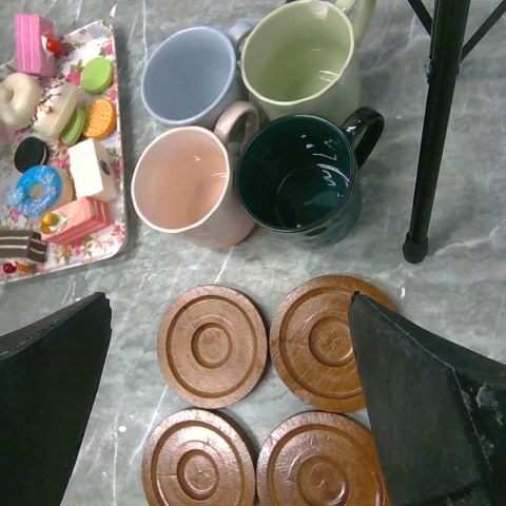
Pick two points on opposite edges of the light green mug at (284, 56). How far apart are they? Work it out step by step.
Actual size ~ 9.0 cm
Edge pixels: (241, 54), (358, 62)
Size in pixels = sqrt((358 - 241)**2 + (62 - 54)**2) = 117 px
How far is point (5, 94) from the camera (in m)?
0.505
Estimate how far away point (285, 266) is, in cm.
37.3
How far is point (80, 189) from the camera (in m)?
0.434
